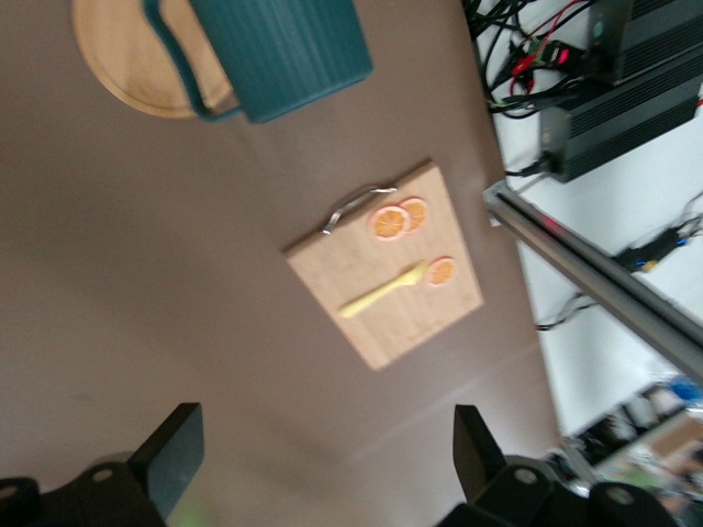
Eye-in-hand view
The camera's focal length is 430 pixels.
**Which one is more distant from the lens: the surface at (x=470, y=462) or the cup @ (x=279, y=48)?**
cup @ (x=279, y=48)

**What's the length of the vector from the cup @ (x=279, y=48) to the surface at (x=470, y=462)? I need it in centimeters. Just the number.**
20

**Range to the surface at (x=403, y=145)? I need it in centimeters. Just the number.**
55

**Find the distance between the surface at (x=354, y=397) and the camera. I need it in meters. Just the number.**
0.84

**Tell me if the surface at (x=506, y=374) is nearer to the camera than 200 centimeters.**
Yes

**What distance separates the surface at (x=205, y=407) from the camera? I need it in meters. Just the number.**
0.70

